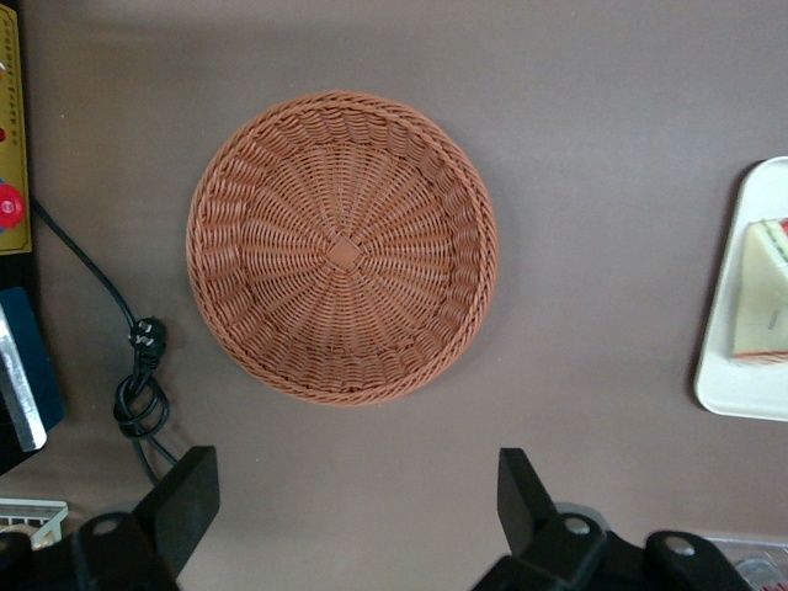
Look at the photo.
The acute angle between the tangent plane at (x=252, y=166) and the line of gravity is 39°.
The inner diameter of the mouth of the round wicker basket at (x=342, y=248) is 27 centimetres.
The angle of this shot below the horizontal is 79°.
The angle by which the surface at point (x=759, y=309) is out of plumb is 62°.
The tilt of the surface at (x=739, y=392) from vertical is 89°.
